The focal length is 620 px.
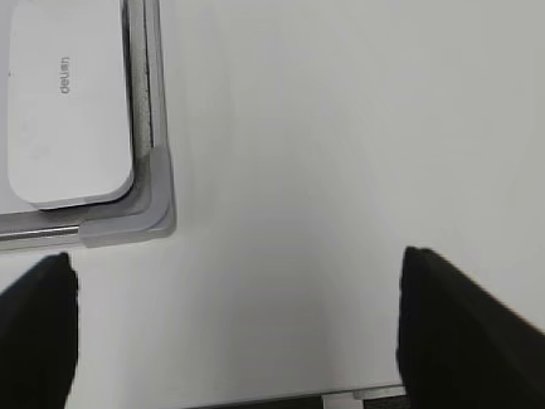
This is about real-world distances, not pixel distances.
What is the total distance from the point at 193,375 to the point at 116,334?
0.141 ft

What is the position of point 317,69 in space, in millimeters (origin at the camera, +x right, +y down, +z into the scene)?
(27, -81, 369)

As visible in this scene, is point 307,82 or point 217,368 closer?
point 217,368

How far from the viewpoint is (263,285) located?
317 mm

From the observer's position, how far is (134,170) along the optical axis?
32.0 cm

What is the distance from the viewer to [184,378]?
298 millimetres

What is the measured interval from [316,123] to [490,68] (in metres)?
0.11

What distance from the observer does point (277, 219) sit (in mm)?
331

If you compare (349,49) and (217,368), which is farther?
(349,49)

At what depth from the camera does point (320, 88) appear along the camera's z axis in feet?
1.20

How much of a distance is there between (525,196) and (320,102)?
0.401ft

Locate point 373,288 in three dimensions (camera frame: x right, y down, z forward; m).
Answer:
(0.051, 0.042, 0.319)

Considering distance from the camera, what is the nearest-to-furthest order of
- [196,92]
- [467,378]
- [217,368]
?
[467,378] → [217,368] → [196,92]

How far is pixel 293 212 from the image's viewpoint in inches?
13.11

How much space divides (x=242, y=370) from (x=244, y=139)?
126 mm

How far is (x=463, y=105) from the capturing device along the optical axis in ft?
1.19

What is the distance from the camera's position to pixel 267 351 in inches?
11.99

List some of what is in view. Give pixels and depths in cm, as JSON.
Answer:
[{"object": "eraser", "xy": [68, 96], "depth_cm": 31.5}]
